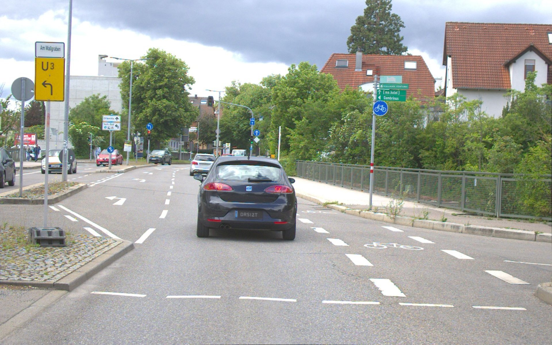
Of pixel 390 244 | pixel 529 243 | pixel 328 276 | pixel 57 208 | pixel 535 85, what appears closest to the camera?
pixel 328 276

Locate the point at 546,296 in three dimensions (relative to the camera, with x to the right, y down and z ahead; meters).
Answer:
(2.98, 1.39, 10.77)

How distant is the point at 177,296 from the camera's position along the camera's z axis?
10419 millimetres

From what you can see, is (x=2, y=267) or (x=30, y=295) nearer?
(x=30, y=295)

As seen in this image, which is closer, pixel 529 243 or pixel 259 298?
pixel 259 298

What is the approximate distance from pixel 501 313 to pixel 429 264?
4.38m

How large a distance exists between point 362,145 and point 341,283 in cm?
5033

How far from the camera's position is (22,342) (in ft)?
25.1

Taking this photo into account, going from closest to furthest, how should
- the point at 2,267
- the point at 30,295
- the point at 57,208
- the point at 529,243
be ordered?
1. the point at 30,295
2. the point at 2,267
3. the point at 529,243
4. the point at 57,208

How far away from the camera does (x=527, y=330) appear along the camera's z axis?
29.2 feet

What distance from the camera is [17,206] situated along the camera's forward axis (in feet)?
74.5

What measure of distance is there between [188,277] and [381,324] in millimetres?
3416

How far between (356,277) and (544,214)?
38.2 ft

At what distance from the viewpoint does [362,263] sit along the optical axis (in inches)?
548

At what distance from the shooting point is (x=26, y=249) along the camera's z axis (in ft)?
42.8

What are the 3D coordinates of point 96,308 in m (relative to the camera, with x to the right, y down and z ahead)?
(-1.66, 1.30, 9.21)

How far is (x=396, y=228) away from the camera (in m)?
22.3

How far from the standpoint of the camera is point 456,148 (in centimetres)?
5740

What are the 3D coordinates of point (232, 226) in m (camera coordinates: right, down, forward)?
(-0.71, 0.96, 16.64)

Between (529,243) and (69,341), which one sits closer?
(69,341)

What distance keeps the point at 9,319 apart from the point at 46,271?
2629mm

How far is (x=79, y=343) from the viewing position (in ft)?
25.0

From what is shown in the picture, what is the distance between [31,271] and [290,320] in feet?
11.5
